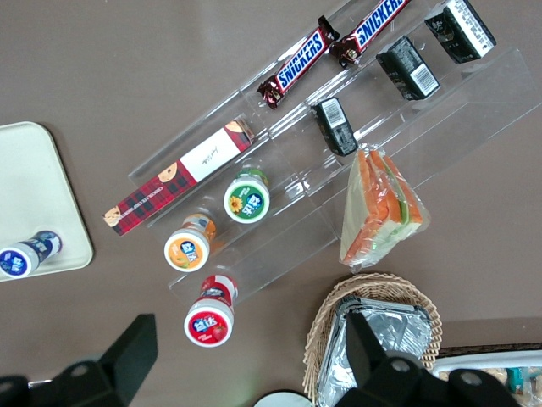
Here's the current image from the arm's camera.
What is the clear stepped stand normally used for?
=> It is used to display items on tiered levels.
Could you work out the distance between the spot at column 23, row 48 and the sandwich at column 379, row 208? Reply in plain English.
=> The spot at column 23, row 48 and the sandwich at column 379, row 208 sit about 22.9 in from each other.
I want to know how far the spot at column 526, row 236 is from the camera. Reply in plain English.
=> The depth of the spot at column 526, row 236 is 22.8 in.
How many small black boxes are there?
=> Three black boxes
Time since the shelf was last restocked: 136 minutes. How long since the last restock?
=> The shelf was last restocked 136 minutes ago.
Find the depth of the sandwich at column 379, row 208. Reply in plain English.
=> The distance from the camera to the sandwich at column 379, row 208 is 12.5 in.
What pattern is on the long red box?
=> Tartan plaid
